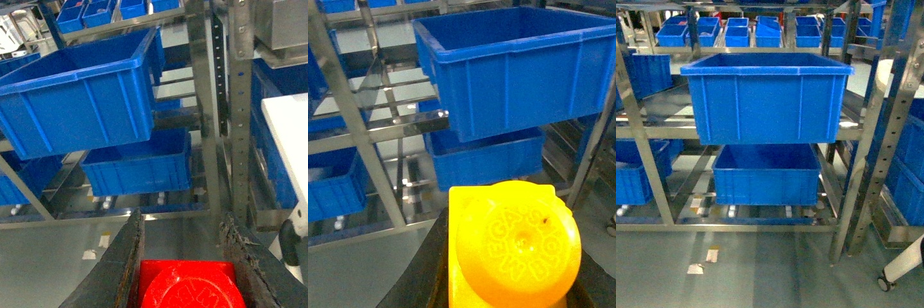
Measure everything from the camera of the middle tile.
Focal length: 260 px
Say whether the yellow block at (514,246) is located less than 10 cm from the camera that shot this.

yes

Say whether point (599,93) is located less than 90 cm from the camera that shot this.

yes

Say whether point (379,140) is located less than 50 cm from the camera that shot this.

no

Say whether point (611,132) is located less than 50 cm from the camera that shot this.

no

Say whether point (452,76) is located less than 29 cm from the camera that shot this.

no

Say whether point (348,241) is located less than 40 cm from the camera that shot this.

no

